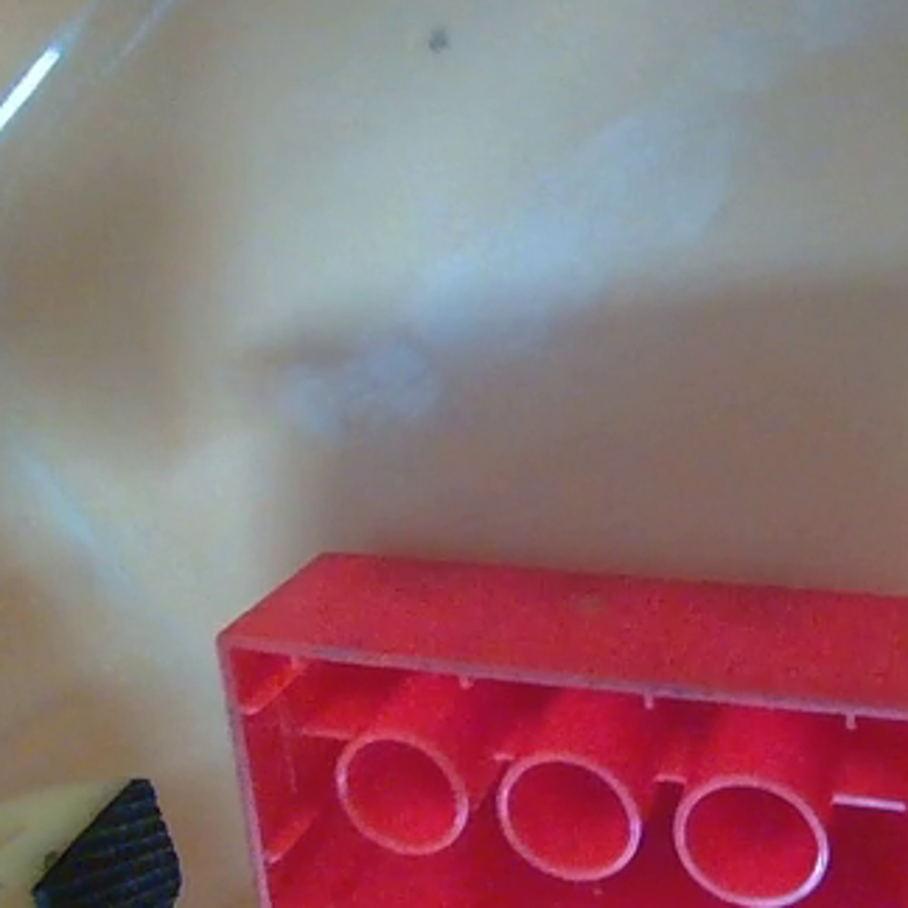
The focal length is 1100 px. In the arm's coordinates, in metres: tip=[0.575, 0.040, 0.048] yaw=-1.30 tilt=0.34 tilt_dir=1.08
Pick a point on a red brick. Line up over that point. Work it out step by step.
Red brick: pixel (592, 791)
Going straight down, the gripper lands at: (634, 815)
Gap right in the picture ≈ -0.005 m
Gap up in the picture ≈ -0.001 m
Picture right, in the arm's axes = (cos(yaw), sin(yaw)) = (cos(-1.30), sin(-1.30)) = (0.267, -0.964)
Picture up, in the arm's axes = (-sin(yaw), cos(yaw)) = (0.964, 0.267)
Move = gap right × picture right + gap up × picture up = -0.005 × (0.267, -0.964) + (-0.001) × (0.964, 0.267) = (-0.002, 0.005) m
Target = tip + move = (0.575, 0.040) + (-0.002, 0.005) = (0.573, 0.045) m
Length of the move = √((-0.002)² + 0.005²) = 0.005 m
Lined up to begin with (within 0.02 m)? 0.005 < 0.02, so yes
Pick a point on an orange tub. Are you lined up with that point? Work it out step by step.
Orange tub: pixel (553, 161)
Going straight down, the gripper lands at: (634, 815)
Gap right in the picture ≈ -0.011 m
Gap up in the picture ≈ 0.056 m
Picture right, in the arm's axes = (cos(yaw), sin(yaw)) = (cos(-1.30), sin(-1.30)) = (0.267, -0.964)
Picture up, in the arm's axes = (-sin(yaw), cos(yaw)) = (0.964, 0.267)
Move = gap right × picture right + gap up × picture up = -0.011 × (0.267, -0.964) + 0.056 × (0.964, 0.267) = (0.051, 0.026) m
Target = tip + move = (0.575, 0.040) + (0.051, 0.026) = (0.626, 0.066) m
Length of the move = √(0.051² + 0.026²) = 0.057 m
Lined up (within 0.02 m)? 0.057 ≥ 0.02, so no
